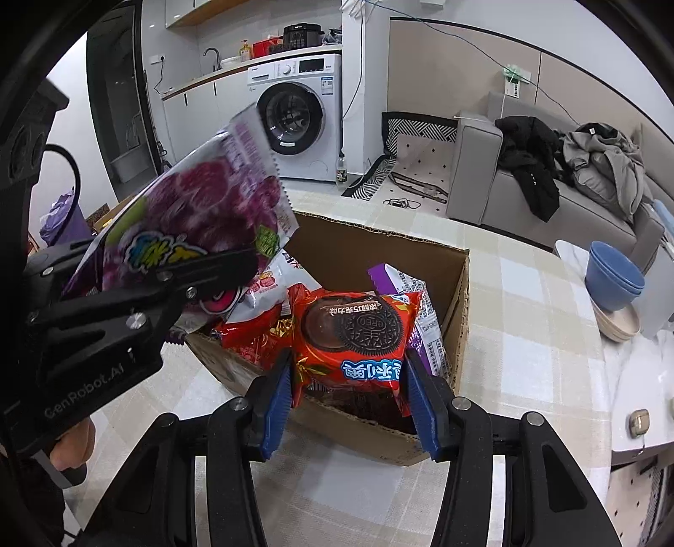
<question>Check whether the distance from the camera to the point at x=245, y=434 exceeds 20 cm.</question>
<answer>no</answer>
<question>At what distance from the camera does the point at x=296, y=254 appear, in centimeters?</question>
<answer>around 29.9 cm</answer>
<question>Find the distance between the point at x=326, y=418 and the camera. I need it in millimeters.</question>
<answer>around 151 mm</answer>
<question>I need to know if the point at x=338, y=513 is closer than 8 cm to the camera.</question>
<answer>no</answer>
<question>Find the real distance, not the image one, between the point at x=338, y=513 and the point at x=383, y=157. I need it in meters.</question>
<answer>around 2.367 m</answer>
